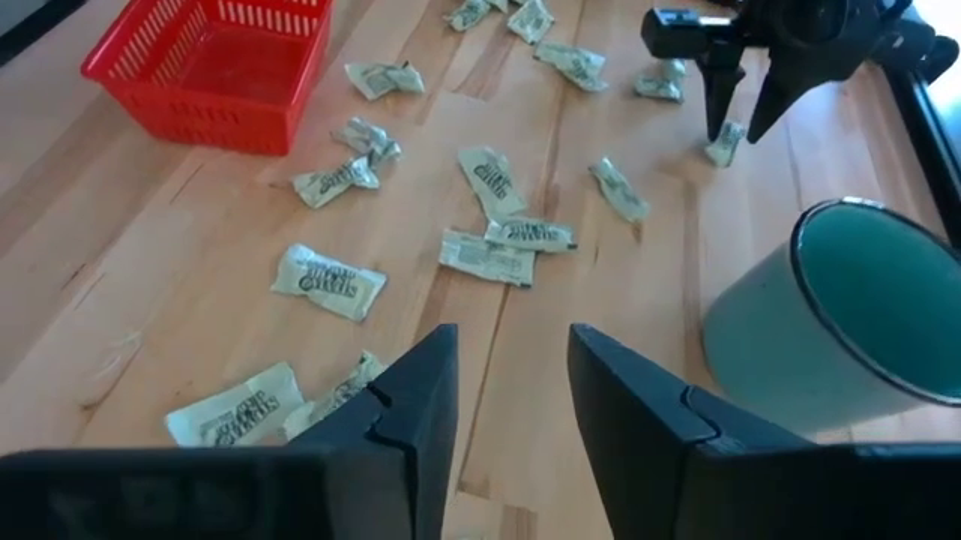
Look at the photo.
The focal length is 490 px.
Q1. Moving the red bin at (204, 65) away from the photo's centre by pulling: which side is the puller on, right or left?
A1. left

Q2. Starting at the teal cup at (832, 329) in the picture, which direction, left or right, leads horizontally to the whitish packet at (341, 287)?
A2. left

Q3. If I stand where the camera is, which way do I move my hand to go from the whitish packet at (341, 287) to the teal cup at (832, 329), left or right?
A3. right

